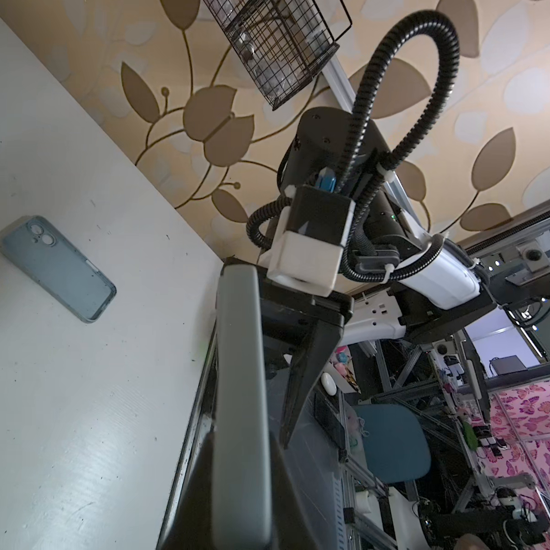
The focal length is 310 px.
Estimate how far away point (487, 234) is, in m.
0.687
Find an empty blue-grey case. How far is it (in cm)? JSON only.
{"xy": [58, 269], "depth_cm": 42.4}
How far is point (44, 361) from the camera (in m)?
0.366
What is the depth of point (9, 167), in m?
0.433
